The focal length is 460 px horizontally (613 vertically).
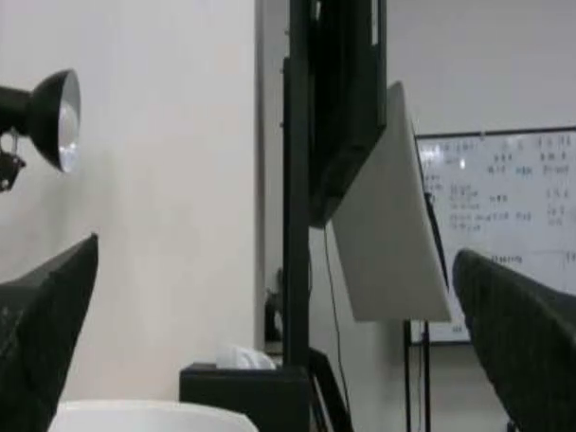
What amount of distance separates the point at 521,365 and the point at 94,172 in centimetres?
85.2

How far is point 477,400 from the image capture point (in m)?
2.924

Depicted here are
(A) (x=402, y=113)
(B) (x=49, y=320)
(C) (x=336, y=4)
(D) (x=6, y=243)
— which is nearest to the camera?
(B) (x=49, y=320)

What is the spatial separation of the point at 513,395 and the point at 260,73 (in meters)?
0.918

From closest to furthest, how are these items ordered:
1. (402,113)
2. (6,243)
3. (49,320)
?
(49,320)
(6,243)
(402,113)

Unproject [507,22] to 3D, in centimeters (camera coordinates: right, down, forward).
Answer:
(134.0, -89.0, 309.1)

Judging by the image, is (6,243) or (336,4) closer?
(6,243)

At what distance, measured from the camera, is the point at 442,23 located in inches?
121.41

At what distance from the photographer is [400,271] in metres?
1.874

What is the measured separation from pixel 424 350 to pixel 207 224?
1.538 meters

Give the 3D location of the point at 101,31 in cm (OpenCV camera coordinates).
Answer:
(-36.2, -26.7, 87.7)

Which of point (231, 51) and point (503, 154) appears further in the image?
point (503, 154)

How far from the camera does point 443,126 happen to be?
2.971 metres

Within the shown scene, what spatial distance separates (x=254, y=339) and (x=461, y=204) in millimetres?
2279

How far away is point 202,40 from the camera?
2.900 feet

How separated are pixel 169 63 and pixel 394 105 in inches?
41.22

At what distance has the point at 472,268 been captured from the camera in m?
0.126

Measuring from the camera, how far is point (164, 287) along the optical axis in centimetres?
82.1

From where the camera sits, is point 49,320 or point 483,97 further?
point 483,97

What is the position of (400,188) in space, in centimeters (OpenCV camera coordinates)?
(40.9, -7.4, 178.5)

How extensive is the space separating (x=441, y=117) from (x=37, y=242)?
2.612m

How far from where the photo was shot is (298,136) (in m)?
0.996

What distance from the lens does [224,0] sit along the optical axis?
896 millimetres
